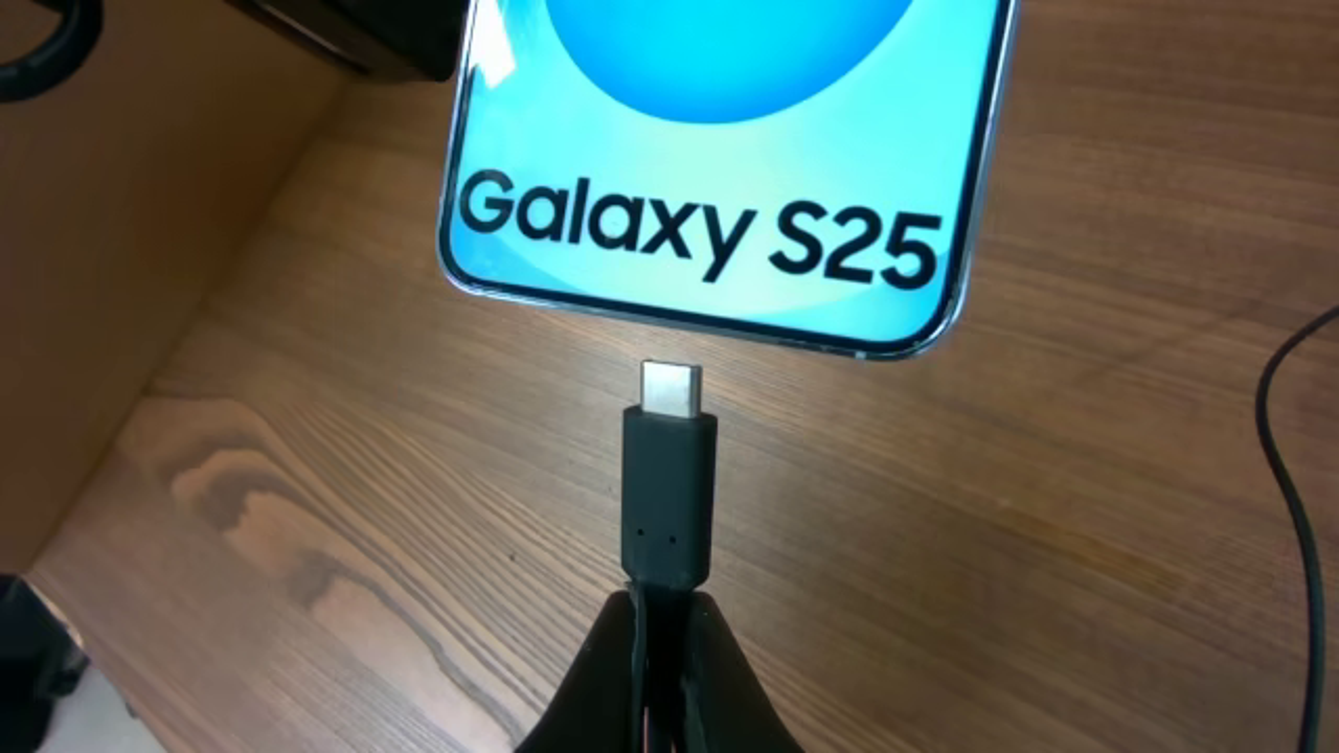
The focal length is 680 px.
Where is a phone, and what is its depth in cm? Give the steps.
Position in the image: (718, 155)
Opposite edges: (454, 111), (982, 185)
Size in pixels = √((982 − 454)² + (185 − 111)²) = 533 px
True size ≈ 7.1 cm
Depth = focal length × true size / size in pixels = 680 × 7.1 / 533 = 9.1 cm
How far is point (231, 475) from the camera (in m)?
0.588
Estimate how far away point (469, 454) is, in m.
0.508
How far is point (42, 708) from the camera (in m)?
1.598
